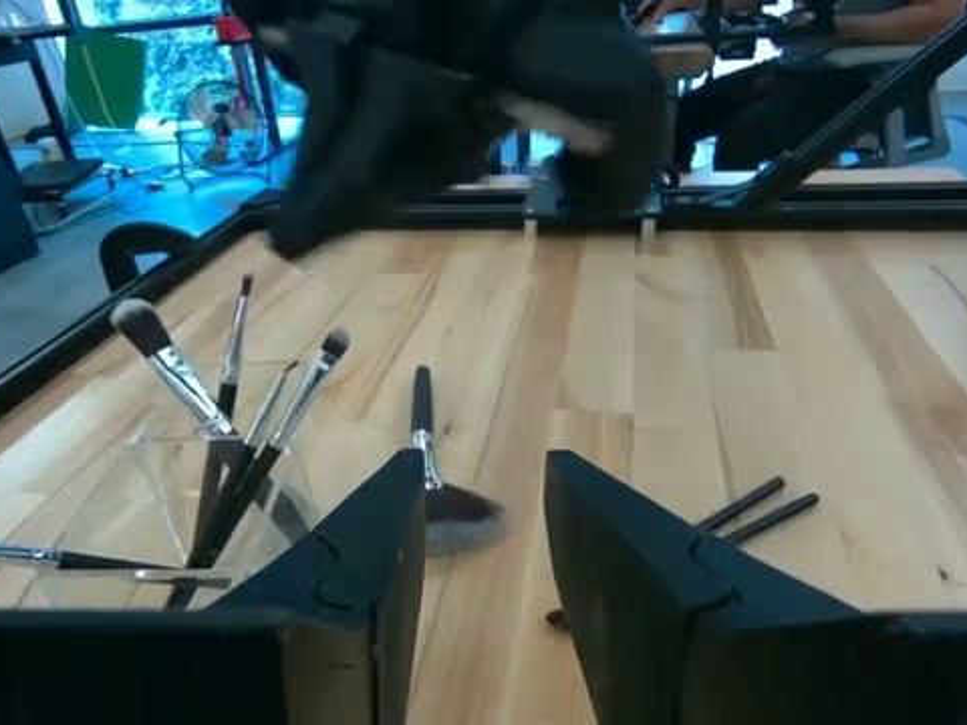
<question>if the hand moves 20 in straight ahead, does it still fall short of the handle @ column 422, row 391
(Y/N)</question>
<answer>N</answer>
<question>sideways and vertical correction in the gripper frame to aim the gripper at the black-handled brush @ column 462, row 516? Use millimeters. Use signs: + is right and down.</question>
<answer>[5, 123]</answer>
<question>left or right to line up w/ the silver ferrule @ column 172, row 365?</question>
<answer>left</answer>
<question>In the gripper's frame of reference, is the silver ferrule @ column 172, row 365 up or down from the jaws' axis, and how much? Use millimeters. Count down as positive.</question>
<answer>39</answer>
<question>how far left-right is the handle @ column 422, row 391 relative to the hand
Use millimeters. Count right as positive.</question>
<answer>-16</answer>
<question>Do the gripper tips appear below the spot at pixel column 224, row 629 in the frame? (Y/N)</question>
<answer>N</answer>
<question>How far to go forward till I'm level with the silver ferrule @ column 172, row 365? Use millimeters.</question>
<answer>169</answer>
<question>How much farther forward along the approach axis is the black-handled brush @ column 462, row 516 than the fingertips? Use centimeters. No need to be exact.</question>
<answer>18</answer>
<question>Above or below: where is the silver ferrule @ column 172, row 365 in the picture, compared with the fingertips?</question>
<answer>above</answer>
